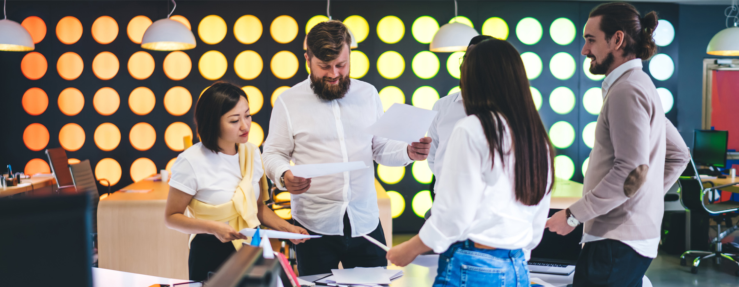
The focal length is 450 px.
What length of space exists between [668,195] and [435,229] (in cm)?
487

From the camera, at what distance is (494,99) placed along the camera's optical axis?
1191 millimetres

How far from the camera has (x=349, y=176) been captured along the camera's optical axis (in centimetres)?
191

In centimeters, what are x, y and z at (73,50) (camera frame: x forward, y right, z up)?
(549, -363, 114)

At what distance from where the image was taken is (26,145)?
18.1 ft

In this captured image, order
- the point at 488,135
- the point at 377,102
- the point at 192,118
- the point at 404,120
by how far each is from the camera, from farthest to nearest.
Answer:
the point at 192,118
the point at 377,102
the point at 404,120
the point at 488,135

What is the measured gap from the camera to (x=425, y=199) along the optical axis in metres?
5.85

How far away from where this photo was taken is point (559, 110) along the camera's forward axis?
19.5 ft

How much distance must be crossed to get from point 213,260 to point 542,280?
52.7 inches

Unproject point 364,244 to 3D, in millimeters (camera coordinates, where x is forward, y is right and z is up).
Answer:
(1876, -20, -425)

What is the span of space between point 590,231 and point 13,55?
21.4ft

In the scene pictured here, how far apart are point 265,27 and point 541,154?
4988 mm

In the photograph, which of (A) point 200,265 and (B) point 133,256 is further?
(B) point 133,256

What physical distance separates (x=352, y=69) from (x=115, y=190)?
11.2 feet

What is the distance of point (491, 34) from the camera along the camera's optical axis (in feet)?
18.8

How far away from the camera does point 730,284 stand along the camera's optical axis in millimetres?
3932

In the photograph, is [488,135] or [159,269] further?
[159,269]

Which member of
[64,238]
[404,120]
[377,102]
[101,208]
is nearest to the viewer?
[64,238]

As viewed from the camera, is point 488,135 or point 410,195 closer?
point 488,135

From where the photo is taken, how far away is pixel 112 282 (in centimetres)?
173

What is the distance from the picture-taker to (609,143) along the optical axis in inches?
63.6

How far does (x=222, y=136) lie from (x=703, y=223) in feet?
16.7

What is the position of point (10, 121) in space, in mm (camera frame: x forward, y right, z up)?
(5504, -4404, 264)
